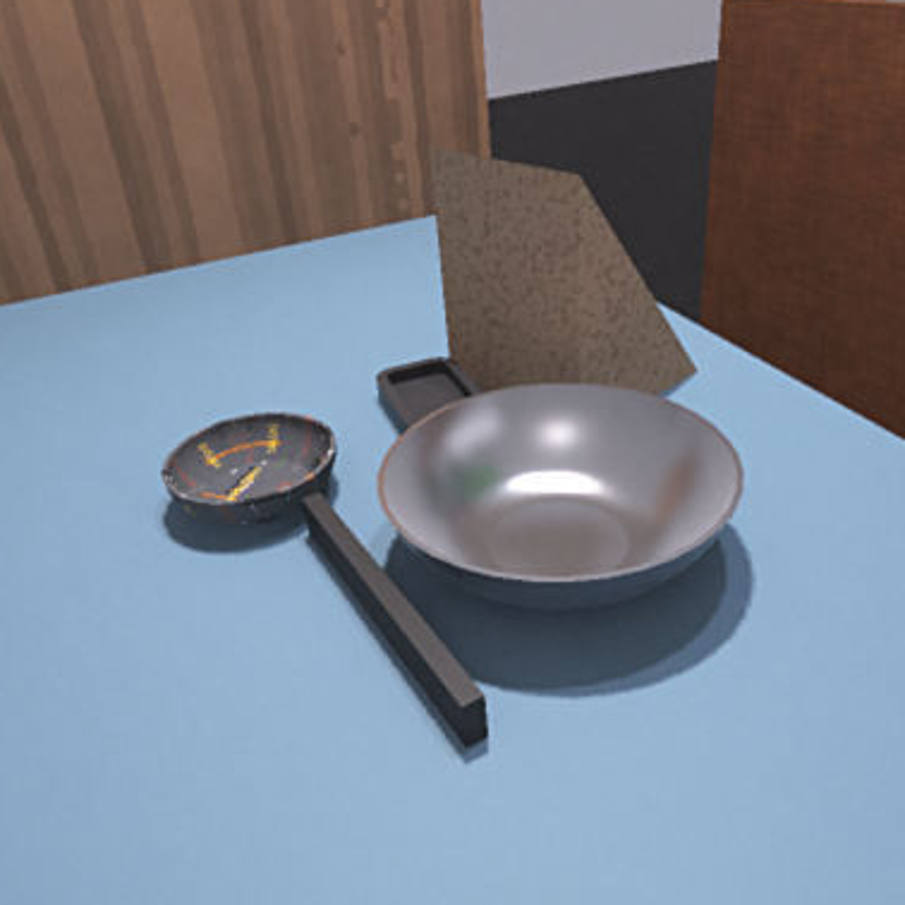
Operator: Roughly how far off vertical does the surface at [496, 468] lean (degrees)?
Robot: 49°
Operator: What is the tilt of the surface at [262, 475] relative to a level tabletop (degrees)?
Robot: 0°
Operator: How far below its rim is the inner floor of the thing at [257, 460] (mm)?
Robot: 23 millimetres
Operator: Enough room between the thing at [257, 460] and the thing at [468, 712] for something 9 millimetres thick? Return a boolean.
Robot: false
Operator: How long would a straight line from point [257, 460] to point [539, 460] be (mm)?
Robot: 166 millimetres
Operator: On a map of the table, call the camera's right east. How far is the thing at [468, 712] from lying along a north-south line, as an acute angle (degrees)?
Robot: 26°
